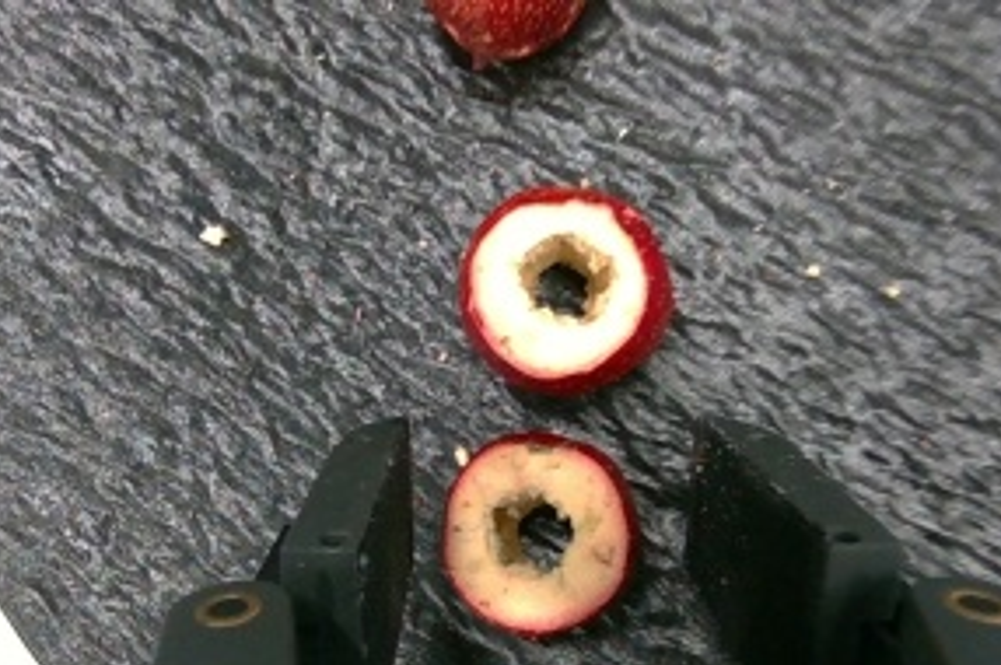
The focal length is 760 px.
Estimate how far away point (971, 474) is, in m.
0.11
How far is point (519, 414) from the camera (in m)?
0.12
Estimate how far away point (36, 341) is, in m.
0.13
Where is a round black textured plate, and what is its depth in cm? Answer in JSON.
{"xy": [957, 155], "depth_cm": 11.0}
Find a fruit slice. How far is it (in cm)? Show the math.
Pixel: (540, 477)
Edge pixels: (540, 432), (540, 635)
Size in pixels = 635 − 432 = 203 px
Real size ≈ 2.8 cm
Depth = focal length × real size ÷ size in pixels = 760 × 2.8 ÷ 203 = 10.5 cm
